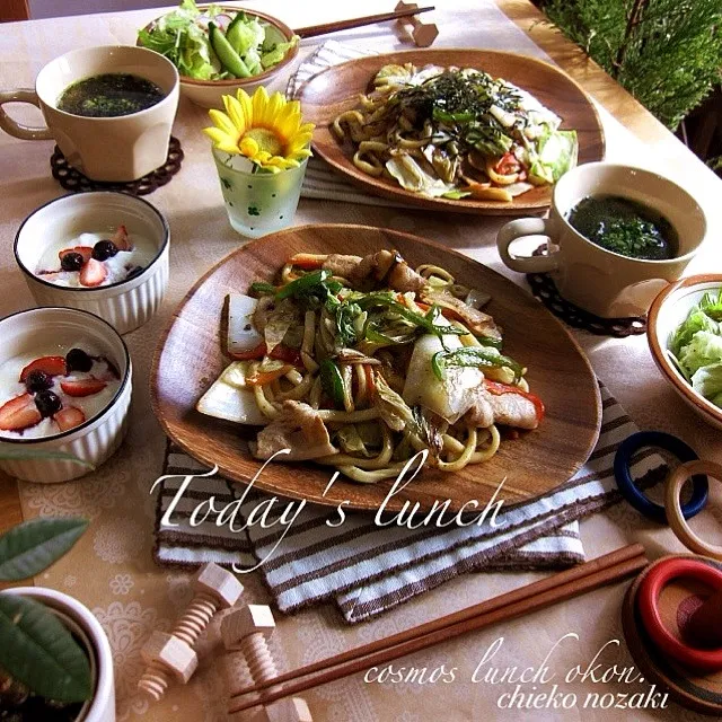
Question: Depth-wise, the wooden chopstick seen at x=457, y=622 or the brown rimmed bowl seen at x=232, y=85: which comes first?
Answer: The wooden chopstick.

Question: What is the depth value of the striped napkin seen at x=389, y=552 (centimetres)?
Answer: Roughly 58.4 cm.

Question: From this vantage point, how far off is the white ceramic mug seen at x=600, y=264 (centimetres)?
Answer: Roughly 68.8 cm.

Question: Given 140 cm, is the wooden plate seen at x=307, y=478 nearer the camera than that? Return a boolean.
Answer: True

